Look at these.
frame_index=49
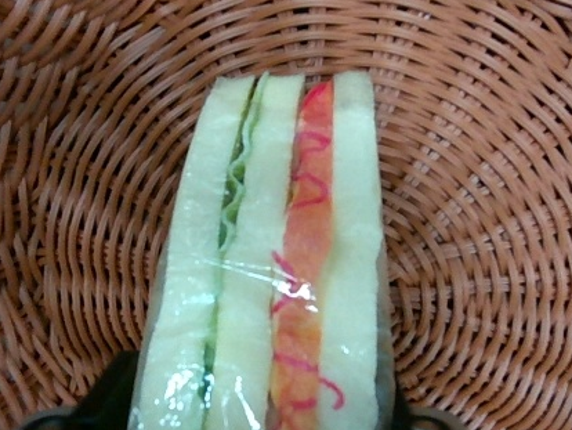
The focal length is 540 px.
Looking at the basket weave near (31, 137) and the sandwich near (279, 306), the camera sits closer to the sandwich.
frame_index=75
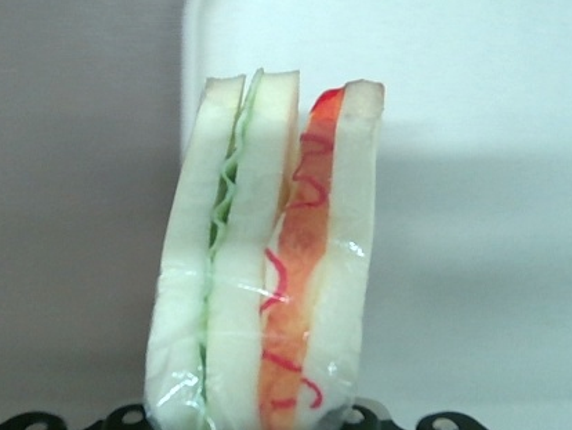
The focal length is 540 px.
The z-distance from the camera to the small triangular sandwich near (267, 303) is 10.7 cm.
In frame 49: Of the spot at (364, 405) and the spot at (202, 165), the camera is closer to the spot at (364, 405).
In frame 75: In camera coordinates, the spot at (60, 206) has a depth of 26.0 cm.
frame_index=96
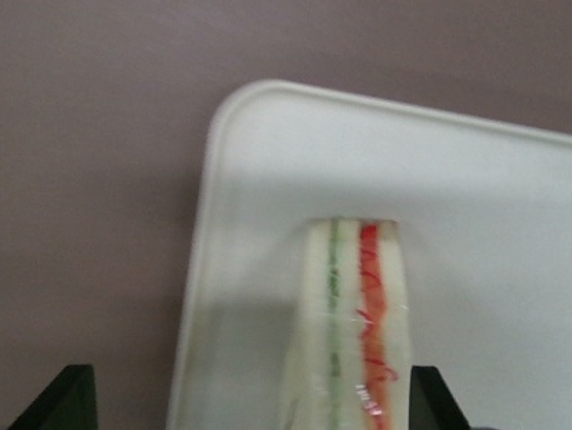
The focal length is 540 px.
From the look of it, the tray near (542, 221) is 30.0 cm from the camera.
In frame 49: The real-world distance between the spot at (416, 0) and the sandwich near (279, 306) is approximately 10.3 cm.
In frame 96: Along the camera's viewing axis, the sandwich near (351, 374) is 24.2 cm out.
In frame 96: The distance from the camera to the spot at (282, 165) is 28.7 cm.
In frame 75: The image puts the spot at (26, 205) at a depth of 26.0 cm.
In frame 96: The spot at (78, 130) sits 28.4 cm from the camera.
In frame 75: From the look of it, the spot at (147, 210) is 26.1 cm from the camera.
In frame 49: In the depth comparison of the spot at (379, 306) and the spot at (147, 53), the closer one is the spot at (379, 306).
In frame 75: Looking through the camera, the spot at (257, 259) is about 11.1 cm away.
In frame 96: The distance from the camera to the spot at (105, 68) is 27.7 cm.
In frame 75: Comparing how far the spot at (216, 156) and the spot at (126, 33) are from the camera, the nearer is the spot at (216, 156).
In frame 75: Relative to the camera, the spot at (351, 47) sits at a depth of 23.8 cm.
